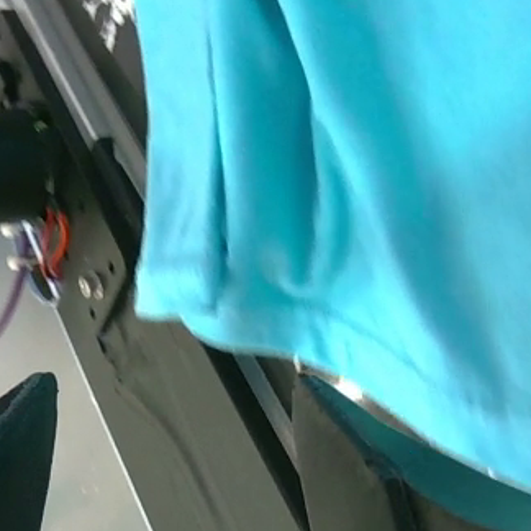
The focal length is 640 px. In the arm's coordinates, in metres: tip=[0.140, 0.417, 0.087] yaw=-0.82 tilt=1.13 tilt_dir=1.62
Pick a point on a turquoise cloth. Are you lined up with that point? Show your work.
Turquoise cloth: pixel (423, 112)
Where the gripper would land if lowered vertically: (384, 337)
Error right in the image ≈ 0.008 m
Error up in the image ≈ 0.062 m
Image right, in the arm's axes = (cos(yaw), sin(yaw)) = (cos(-0.82), sin(-0.82)) = (0.682, -0.731)
Image up, in the arm's axes = (-sin(yaw), cos(yaw)) = (0.731, 0.682)
Move = error right × image right + error up × image up = 0.008 × (0.682, -0.731) + 0.062 × (0.731, 0.682) = (0.051, 0.036) m
New position = tip + move = (0.140, 0.417) + (0.051, 0.036) = (0.191, 0.453) m
Distance to move = √(0.051² + 0.036²) = 0.062 m
Lined up (within 0.02 m)? 0.062 ≥ 0.02, so no
